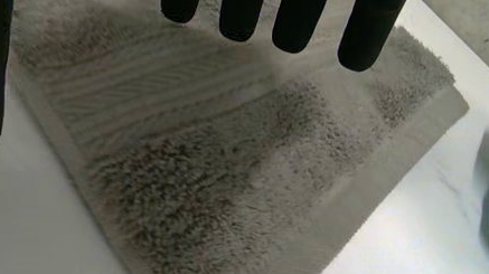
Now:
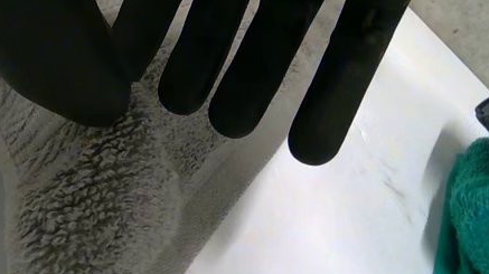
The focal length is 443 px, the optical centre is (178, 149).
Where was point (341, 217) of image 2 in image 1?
[406, 208]
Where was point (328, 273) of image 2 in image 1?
[401, 258]
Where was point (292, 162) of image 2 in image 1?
hidden
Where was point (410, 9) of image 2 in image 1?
[440, 19]
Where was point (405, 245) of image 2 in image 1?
[465, 238]
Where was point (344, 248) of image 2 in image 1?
[411, 237]
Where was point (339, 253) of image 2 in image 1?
[408, 241]
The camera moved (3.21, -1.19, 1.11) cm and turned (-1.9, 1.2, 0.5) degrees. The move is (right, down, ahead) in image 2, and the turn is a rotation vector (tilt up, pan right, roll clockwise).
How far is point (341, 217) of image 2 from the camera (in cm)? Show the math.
Match in image 1: (406, 208)
Lens distortion: small
Without the rotation = (406, 208) rotated by (1.9, -1.2, -0.5) degrees = (394, 191)
Shift in x = 394 - 341 = 53 px
Pixels from centre = 394 - 178 = 216 px
Depth = (focal length * move right - pixels from centre * move ahead) / shift = (443 * 3.21 - 216 * 1.11) / 53 = (1422.03 - 239.76) / 53 = 1182.27 / 53 = 22.3 cm
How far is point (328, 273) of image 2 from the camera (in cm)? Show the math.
Match in image 1: (401, 258)
Lens distortion: small
Without the rotation = (401, 258) rotated by (1.9, -1.2, -0.5) degrees = (389, 240)
Shift in x = 389 - 328 = 61 px
Pixels from centre = 389 - 178 = 211 px
Depth = (focal length * move right - pixels from centre * move ahead) / shift = (443 * 3.21 - 211 * 1.11) / 61 = (1422.03 - 234.21) / 61 = 1187.82 / 61 = 19.5 cm
